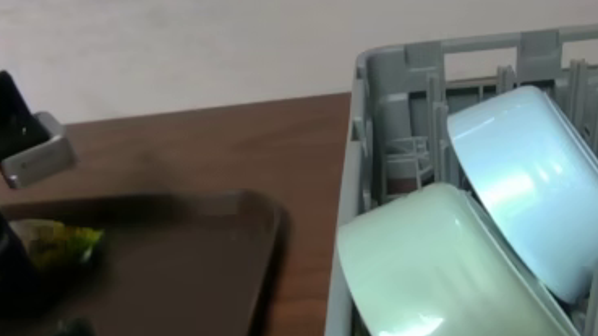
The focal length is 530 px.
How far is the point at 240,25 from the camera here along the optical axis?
591 mm

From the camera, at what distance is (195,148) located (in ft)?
1.83

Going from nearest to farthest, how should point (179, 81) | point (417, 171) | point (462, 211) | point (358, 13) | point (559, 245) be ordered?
point (462, 211)
point (559, 245)
point (417, 171)
point (358, 13)
point (179, 81)

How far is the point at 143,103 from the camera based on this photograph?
650mm

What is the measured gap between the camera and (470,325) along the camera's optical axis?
160 mm

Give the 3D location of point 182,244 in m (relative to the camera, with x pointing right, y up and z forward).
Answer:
(-0.088, -0.058, 0.413)

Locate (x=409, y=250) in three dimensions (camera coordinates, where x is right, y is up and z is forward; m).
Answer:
(0.038, -0.029, 0.180)

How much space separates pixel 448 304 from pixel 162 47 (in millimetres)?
524

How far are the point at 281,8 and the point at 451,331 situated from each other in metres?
0.48

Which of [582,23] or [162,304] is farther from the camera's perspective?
[582,23]

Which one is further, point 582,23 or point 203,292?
point 582,23

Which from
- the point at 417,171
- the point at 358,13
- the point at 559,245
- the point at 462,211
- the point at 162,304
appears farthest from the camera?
the point at 358,13

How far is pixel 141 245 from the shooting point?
0.42 m

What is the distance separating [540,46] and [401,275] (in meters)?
0.32

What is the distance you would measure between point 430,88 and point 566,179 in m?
0.22

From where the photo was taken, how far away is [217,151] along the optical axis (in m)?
0.54

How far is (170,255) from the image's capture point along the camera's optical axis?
40.3 centimetres

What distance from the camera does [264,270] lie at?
0.36 meters

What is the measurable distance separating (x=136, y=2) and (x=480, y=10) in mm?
374

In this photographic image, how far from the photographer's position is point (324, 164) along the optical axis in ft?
1.59

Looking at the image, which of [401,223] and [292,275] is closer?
[401,223]

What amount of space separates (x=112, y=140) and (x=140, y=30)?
127 mm

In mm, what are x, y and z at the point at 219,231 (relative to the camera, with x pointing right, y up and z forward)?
(-61, -49, 419)
